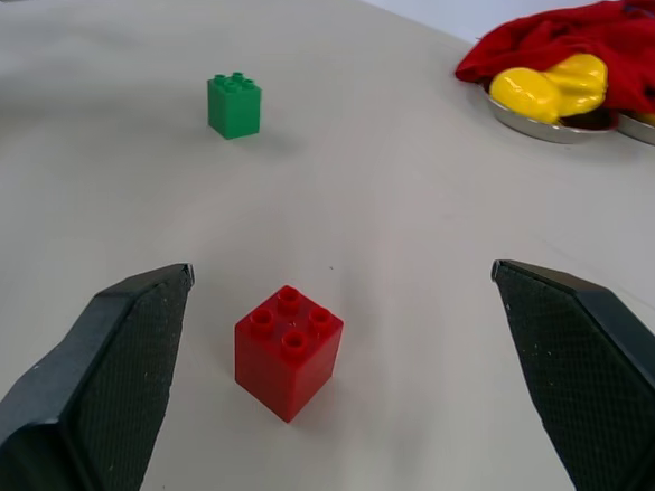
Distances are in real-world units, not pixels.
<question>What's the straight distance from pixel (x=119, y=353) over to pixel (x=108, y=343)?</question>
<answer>0.003 metres</answer>
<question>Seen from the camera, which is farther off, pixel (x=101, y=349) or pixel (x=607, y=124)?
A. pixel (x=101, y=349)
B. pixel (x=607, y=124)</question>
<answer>B. pixel (x=607, y=124)</answer>
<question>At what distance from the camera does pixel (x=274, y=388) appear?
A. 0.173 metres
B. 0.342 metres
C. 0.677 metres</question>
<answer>A. 0.173 metres</answer>
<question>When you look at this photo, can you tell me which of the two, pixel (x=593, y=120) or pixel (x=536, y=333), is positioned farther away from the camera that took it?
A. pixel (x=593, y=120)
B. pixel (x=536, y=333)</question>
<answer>A. pixel (x=593, y=120)</answer>
